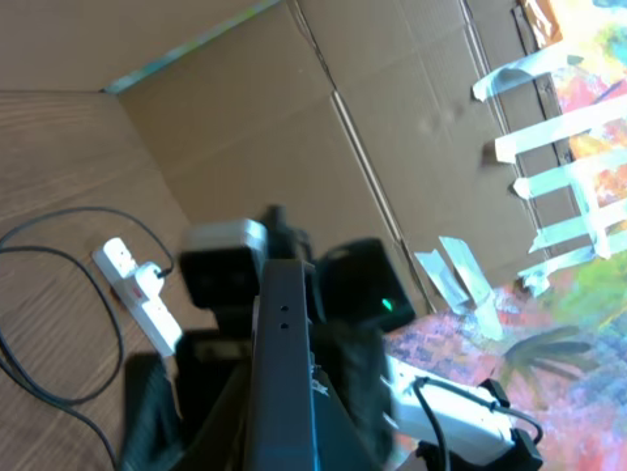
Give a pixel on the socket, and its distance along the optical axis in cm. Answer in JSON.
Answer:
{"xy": [136, 289], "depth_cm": 61.4}

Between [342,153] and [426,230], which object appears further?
[426,230]

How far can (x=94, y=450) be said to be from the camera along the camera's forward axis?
46.7 centimetres

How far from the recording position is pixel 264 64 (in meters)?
0.90

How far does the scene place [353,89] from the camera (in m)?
0.92

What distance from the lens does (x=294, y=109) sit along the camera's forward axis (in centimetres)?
93.1

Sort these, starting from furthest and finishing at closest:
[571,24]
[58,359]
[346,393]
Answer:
1. [571,24]
2. [58,359]
3. [346,393]

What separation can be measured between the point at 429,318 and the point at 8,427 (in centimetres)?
93.0

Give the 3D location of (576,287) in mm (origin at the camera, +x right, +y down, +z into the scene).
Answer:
(657, 129, 1096)

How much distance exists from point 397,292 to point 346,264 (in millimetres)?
41

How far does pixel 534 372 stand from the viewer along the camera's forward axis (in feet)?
3.85

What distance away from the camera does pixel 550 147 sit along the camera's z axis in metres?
0.98

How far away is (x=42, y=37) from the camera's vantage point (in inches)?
19.43

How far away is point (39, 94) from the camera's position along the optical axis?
65.6 cm

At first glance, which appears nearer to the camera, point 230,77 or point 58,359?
point 58,359

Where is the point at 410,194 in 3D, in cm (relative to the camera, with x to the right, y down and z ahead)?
(22.4, -9.6, 99.9)

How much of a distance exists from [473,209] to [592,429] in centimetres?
78.1

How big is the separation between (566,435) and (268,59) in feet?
4.27
